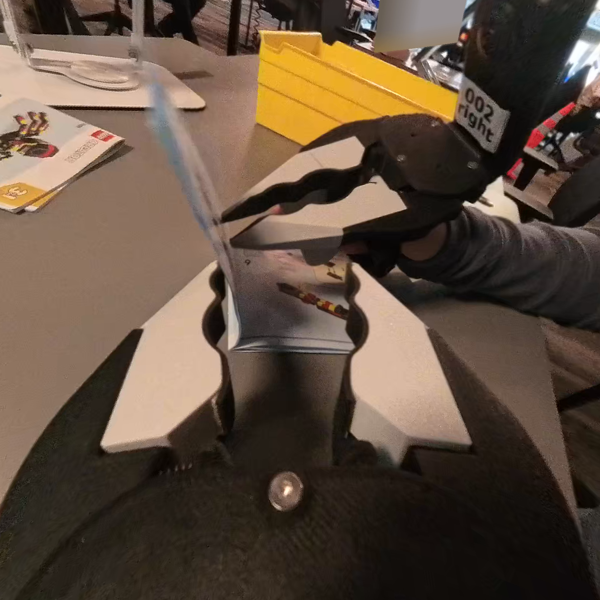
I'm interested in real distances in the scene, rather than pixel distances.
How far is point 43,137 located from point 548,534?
377mm

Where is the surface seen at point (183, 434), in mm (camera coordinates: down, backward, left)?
(29, -63, 26)

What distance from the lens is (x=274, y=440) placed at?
0.515ft

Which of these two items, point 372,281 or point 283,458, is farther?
point 283,458

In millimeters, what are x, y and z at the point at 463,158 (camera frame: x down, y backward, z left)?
(-86, -178, -99)

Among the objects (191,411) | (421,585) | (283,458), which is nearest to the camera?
(421,585)

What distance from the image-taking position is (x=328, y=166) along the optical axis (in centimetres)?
17.8

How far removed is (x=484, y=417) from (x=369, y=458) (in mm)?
31

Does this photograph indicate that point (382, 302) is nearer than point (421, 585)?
No

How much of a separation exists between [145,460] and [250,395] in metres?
0.11

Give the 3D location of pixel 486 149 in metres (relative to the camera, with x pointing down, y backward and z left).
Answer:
(-0.091, -0.176, -0.111)

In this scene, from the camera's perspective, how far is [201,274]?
0.385ft

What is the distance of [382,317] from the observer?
0.10 metres

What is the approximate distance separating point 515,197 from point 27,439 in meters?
1.08

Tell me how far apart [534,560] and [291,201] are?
17.7 cm

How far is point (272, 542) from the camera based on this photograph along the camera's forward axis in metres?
0.04

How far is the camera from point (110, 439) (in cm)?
6.1

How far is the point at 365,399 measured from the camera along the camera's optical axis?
71mm

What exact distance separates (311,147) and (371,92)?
22.6cm

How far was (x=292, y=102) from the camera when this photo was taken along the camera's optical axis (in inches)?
14.96

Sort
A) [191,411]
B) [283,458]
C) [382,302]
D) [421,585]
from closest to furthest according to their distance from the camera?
1. [421,585]
2. [191,411]
3. [382,302]
4. [283,458]

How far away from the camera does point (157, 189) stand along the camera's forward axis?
259 millimetres
